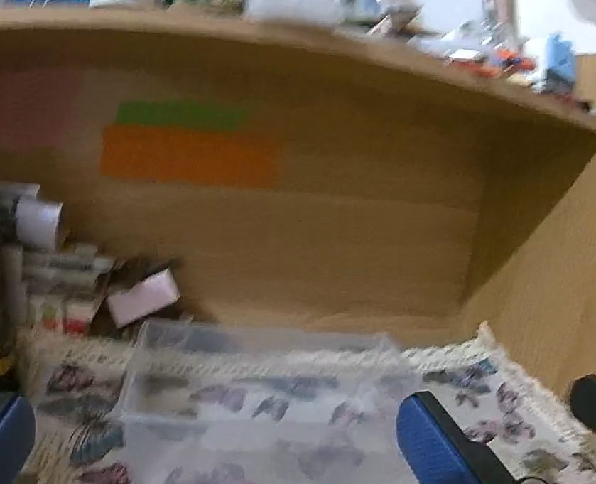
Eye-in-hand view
<question>So which is further, the spot at x=455, y=384 or the spot at x=57, y=293?</question>
<answer>the spot at x=455, y=384</answer>
<question>What's the depth of the spot at x=250, y=410 in this frame? Round it.</question>
<answer>41 centimeters</answer>
<question>Estimate the camera's range to the spot at x=109, y=6. Round it.</question>
<answer>24 centimeters</answer>
<question>What is the depth value of the spot at x=224, y=337? Round it.</question>
<answer>43 centimeters</answer>
<question>I need the actual distance from the spot at x=224, y=337 to the spot at x=250, y=410, not the on-screen one. Round it.</question>
<answer>8 centimeters</answer>
<question>What distance is the spot at x=453, y=14 from the camera at? Round it.</question>
<answer>55 centimeters</answer>
<question>Taking 10 centimeters as the threshold, is the spot at x=35, y=41 beyond it from the camera? (Y/N)</question>
<answer>Y</answer>
<question>Judging from the image, how far is the spot at x=109, y=6 from the spot at x=35, y=41? Round it.</question>
<answer>10 centimeters</answer>
